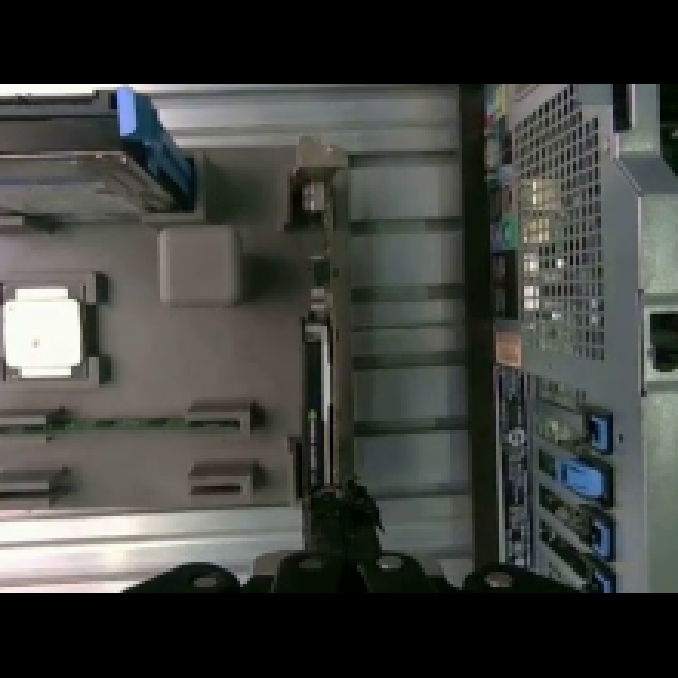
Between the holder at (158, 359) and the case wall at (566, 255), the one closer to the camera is the case wall.
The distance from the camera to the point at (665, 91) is 36.0 cm.
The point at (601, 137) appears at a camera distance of 23.2 cm.
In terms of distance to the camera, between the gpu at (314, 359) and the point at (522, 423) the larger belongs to the point at (522, 423).
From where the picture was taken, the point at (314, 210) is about 28.8 cm away.
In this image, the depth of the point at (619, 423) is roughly 23.2 cm.
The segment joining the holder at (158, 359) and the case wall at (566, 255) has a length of 22.6 cm.
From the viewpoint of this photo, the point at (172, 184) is 28.2 cm away.
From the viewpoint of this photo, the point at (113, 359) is 36.1 cm away.
